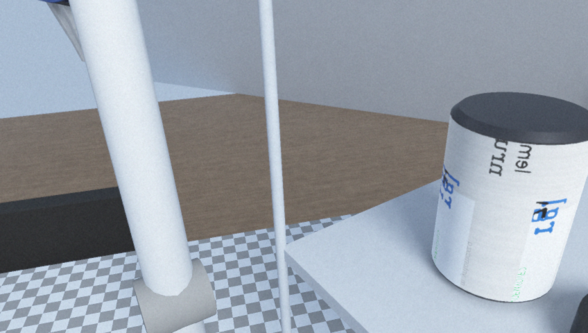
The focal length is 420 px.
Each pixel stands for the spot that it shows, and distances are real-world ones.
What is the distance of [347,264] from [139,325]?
410 millimetres

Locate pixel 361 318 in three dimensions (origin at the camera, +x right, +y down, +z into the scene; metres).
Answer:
(0.040, 0.089, 0.245)

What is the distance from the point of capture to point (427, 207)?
1.138 feet

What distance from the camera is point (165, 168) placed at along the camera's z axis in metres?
0.356

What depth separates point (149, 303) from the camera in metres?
0.380

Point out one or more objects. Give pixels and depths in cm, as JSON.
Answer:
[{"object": "can", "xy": [509, 193], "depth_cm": 21.6}]

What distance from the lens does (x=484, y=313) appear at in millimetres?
245

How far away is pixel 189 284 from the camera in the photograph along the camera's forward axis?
15.63 inches

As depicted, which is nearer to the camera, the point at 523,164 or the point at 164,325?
the point at 523,164

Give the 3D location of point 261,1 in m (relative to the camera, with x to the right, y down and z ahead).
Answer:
(-0.018, -0.090, 0.229)

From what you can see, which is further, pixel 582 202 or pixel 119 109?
pixel 582 202

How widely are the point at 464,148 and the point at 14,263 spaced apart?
1184mm

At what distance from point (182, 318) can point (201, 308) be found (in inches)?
0.74

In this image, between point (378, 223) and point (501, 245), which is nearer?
point (501, 245)

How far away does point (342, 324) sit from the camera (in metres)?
0.563

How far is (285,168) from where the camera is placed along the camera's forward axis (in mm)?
2956

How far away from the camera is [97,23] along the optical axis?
0.978 feet

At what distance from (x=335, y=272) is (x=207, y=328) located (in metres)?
0.352
